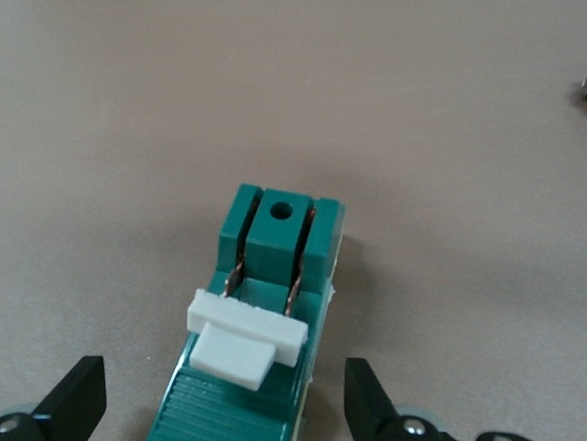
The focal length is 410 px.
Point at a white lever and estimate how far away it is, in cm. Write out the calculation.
Position in the image: (245, 339)
Edges: (188, 325), (297, 362)
Size in the image = √((297 - 188)² + (362 - 325)²) = 115 px
True size ≈ 3.7 cm
Distance = focal length × true size / size in the image = 410 × 3.7 / 115 = 13.2 cm
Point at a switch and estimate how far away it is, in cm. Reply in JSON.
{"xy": [275, 236], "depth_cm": 15.2}
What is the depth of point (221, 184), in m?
0.238
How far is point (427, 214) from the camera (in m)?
0.212
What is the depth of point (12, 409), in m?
0.167
